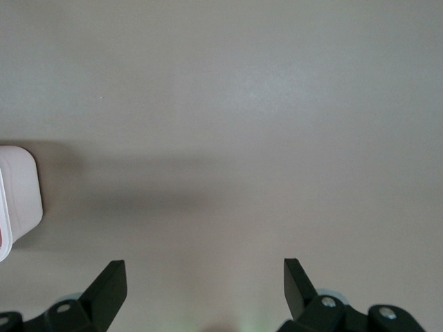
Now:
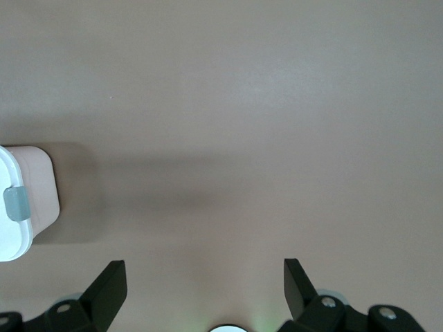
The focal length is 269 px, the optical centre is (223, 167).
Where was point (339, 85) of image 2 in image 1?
[334, 93]
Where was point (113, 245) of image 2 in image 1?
[98, 251]
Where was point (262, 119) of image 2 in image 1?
[257, 124]
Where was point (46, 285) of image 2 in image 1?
[25, 291]
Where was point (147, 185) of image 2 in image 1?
[136, 188]
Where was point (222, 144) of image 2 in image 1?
[215, 148]
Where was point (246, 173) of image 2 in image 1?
[239, 179]
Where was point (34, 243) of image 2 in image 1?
[15, 248]
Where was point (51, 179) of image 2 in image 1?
[35, 180]
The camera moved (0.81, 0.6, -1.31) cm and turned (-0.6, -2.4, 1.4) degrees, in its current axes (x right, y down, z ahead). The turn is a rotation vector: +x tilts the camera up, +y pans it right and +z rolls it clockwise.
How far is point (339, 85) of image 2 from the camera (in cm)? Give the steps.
In image 1: (334, 93)
Lens distortion: small
Without the rotation = (334, 93) rotated by (0.6, 2.4, -1.4) degrees = (346, 86)
Parallax in x = 346 - 339 = 7 px, too small to triangulate
Depth ≈ 57.6 cm
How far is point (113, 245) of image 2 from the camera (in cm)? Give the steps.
In image 1: (98, 251)
Lens distortion: small
Without the rotation = (98, 251) rotated by (0.6, 2.4, -1.4) degrees = (114, 249)
Parallax in y = 249 - 245 = 4 px, too small to triangulate
Depth ≈ 67.8 cm
